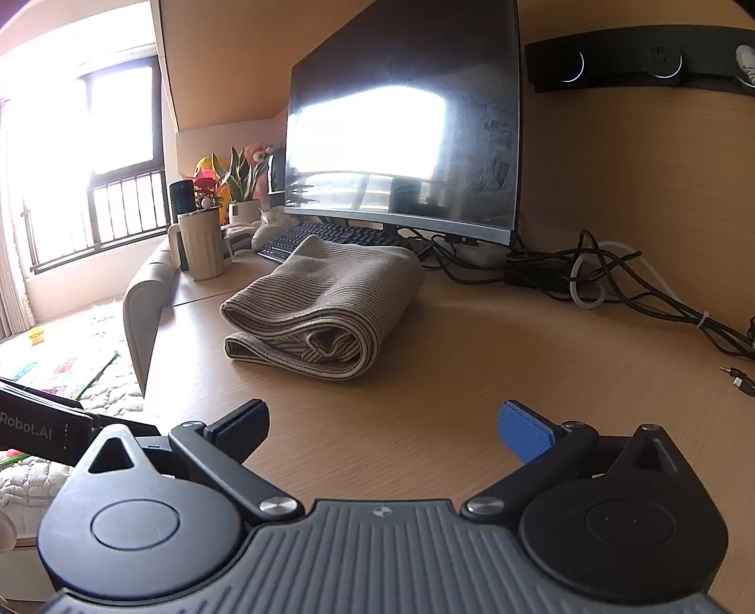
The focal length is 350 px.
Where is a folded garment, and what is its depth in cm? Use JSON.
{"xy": [324, 303], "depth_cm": 27.1}
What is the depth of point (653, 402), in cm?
21.0
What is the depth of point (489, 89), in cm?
29.0
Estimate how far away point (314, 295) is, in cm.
30.6
